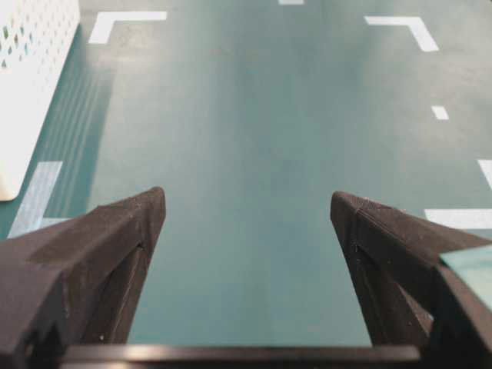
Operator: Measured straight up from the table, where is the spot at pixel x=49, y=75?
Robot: 0.9 in.
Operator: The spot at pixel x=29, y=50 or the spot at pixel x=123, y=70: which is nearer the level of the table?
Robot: The spot at pixel x=123, y=70.
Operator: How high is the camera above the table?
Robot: 10.3 in.
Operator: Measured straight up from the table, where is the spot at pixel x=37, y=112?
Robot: 0.7 in.
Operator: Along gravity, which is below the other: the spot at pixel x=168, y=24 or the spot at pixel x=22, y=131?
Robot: The spot at pixel x=168, y=24.
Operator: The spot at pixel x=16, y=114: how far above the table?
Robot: 1.8 in.
